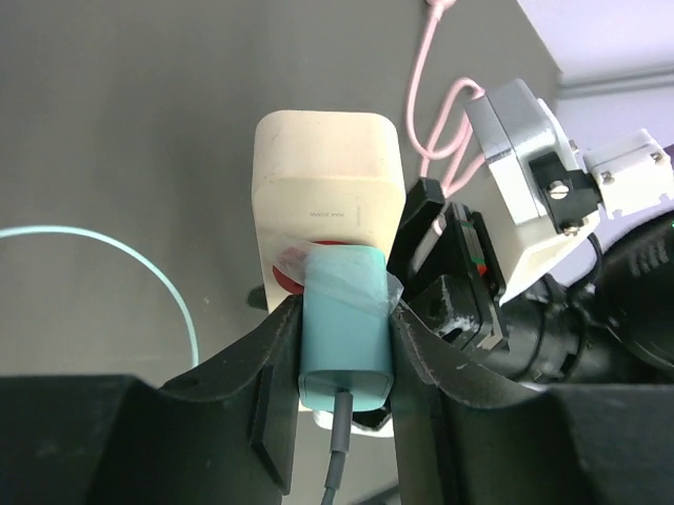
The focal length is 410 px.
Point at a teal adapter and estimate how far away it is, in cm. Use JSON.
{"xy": [344, 330], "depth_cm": 12.2}
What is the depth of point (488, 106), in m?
0.15
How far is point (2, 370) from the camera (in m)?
0.22
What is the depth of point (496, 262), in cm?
16.7
